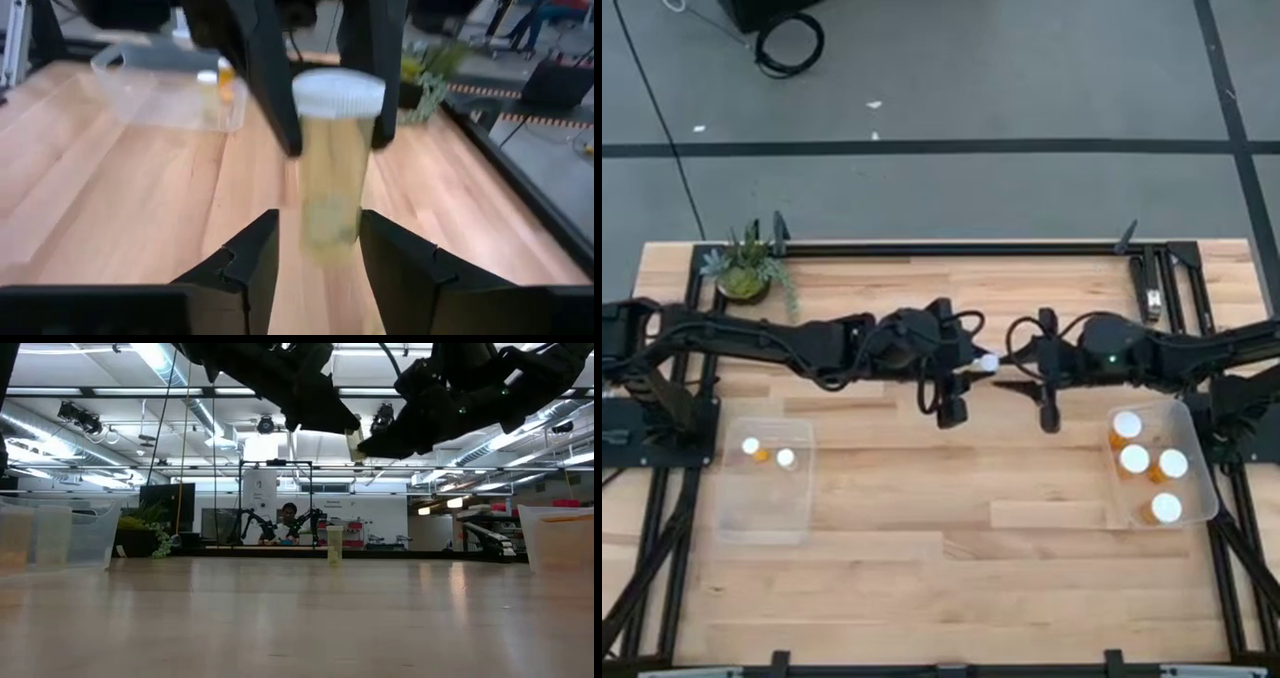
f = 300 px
Which gripper-frame move puts the fingers right at the bottle at column 335, row 168 (centimeters)? Reply in plain English. Approximately 0.2 cm to the right, 2.4 cm up and 1.0 cm back.
